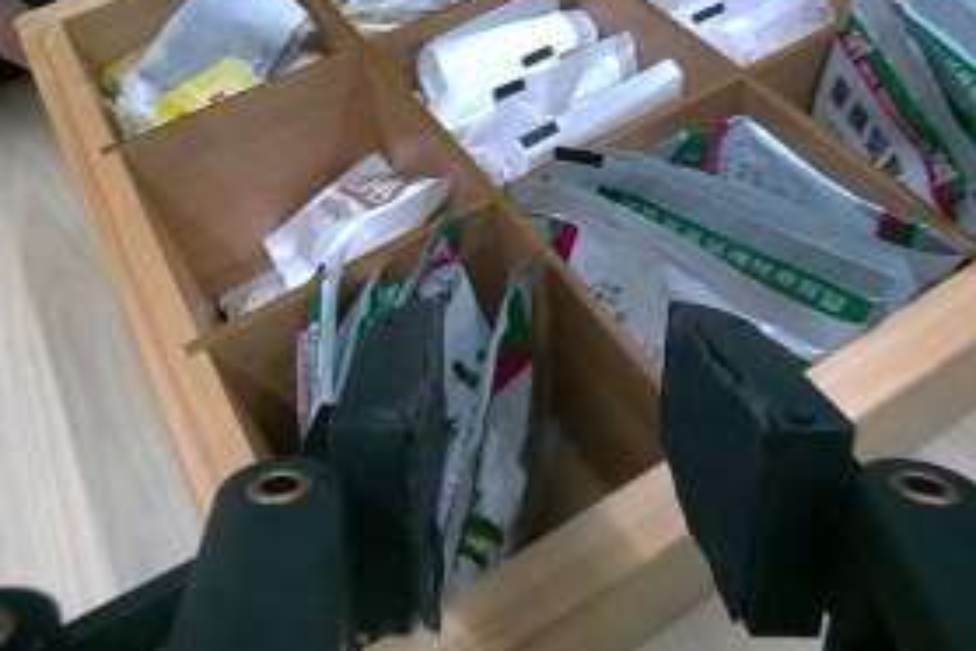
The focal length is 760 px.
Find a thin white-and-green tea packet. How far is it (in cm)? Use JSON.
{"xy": [732, 148], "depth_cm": 17.9}
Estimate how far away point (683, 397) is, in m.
0.092
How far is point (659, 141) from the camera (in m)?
0.178
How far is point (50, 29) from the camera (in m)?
0.220
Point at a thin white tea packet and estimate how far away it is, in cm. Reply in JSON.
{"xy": [372, 204], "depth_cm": 18.8}
